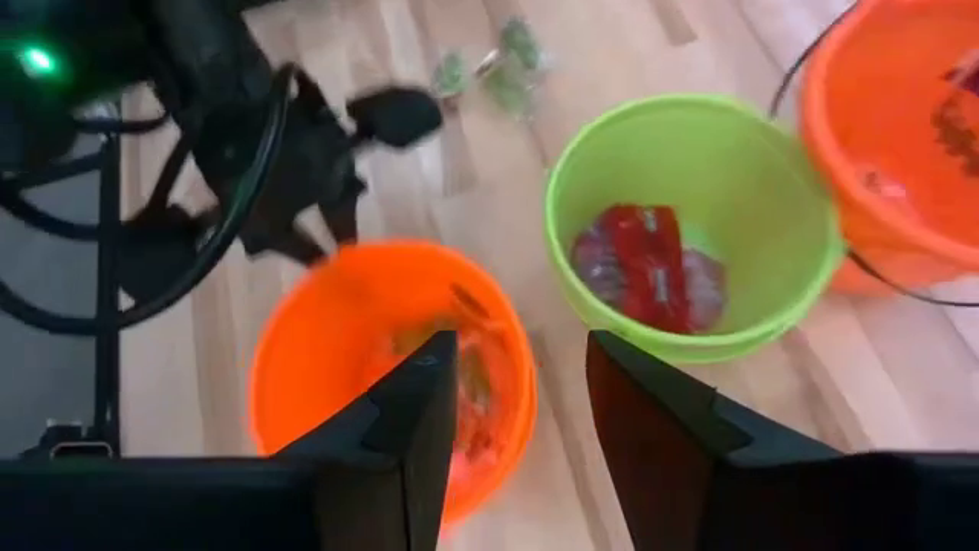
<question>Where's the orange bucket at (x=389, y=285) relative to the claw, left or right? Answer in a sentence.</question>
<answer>Compared with the jaws, the orange bucket at (x=389, y=285) is off to the left.</answer>
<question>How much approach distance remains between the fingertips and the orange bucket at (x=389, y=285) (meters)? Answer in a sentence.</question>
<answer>Counting only the direction the gripper points, the orange bucket at (x=389, y=285) is ahead of the jaw tips by 0.204 m.</answer>
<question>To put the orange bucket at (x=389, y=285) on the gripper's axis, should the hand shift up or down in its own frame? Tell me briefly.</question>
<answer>You'd move down.</answer>
